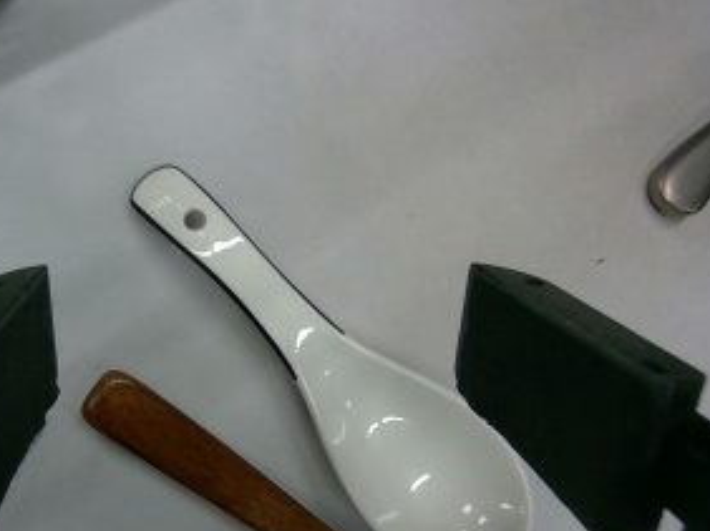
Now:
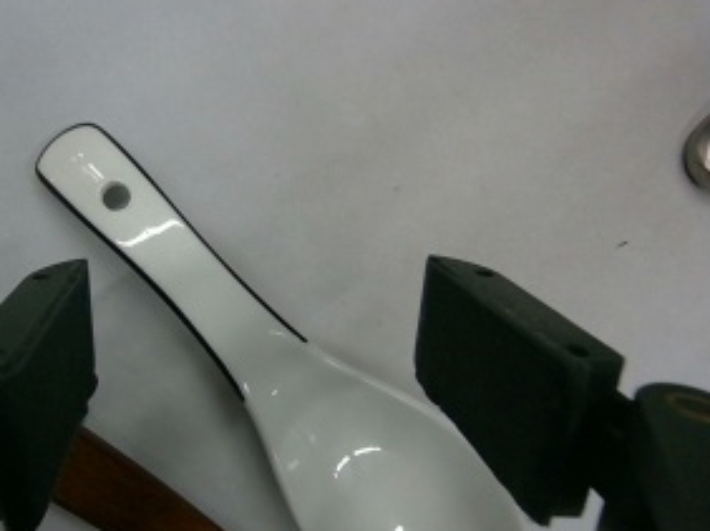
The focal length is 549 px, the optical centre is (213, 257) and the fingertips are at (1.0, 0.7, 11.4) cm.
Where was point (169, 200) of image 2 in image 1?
[236, 222]
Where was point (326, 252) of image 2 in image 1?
[356, 265]
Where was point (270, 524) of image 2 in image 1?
[320, 487]
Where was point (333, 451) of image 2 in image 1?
[369, 426]
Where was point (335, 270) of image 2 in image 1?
[364, 279]
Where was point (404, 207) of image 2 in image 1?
[417, 230]
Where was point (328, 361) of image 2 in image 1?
[361, 349]
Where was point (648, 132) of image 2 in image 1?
[615, 170]
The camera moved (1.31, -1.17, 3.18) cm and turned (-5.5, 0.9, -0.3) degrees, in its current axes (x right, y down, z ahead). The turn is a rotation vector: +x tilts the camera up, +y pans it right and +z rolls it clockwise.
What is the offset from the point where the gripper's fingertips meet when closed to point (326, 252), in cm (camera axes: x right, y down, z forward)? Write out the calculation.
Match in image 1: (356, 265)
Lens distortion: small
Corrected for the turn = (356, 265) rotated by (5.5, -0.9, 0.3) degrees = (347, 213)
Parallax in y = 213 - 252 = -39 px
Pixels from centre = 213 - 257 = -44 px
Depth = (focal length * move down - pixels from centre * move ahead) / parallax = (549 * (-1.17) - (-44) * 3.18) / (-39) = (-642.33 - (-139.92)) / (-39) = -502.41 / (-39) = 12.9 cm
Right of the camera = (x - centre x) * depth / focal length = (326 - 213) * 12.9 / 549 = 2.7 cm
Down from the camera = (y - centre y) * depth / focal length = (252 - 257) * 12.9 / 549 = -0.1 cm
From the fingertips = (right, down, depth) - fingertips = (2.7, -0.1, 12.9) - (1.0, 0.7, 11.4) = (1.7, -0.8, 1.5) cm
If I closed now, would that point be between the fingertips? no
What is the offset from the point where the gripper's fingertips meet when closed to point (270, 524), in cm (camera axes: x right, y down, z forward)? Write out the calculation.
Match in image 1: (320, 487)
Lens distortion: small
Corrected for the turn = (320, 487) rotated by (5.5, -0.9, 0.3) degrees = (307, 427)
Parallax in y = 427 - 524 = -97 px
Pixels from centre = 427 - 257 = 170 px
Depth = (focal length * move down - pixels from centre * move ahead) / parallax = (549 * (-1.17) - 170 * 3.18) / (-97) = (-642.33 - 540.6) / (-97) = -1182.93 / (-97) = 12.2 cm
Right of the camera = (x - centre x) * depth / focal length = (270 - 213) * 12.2 / 549 = 1.3 cm
Down from the camera = (y - centre y) * depth / focal length = (524 - 257) * 12.2 / 549 = 5.9 cm
From the fingertips = (right, down, depth) - fingertips = (1.3, 5.9, 12.2) - (1.0, 0.7, 11.4) = (0.3, 5.2, 0.8) cm
If I closed now, would that point be between the fingertips? no
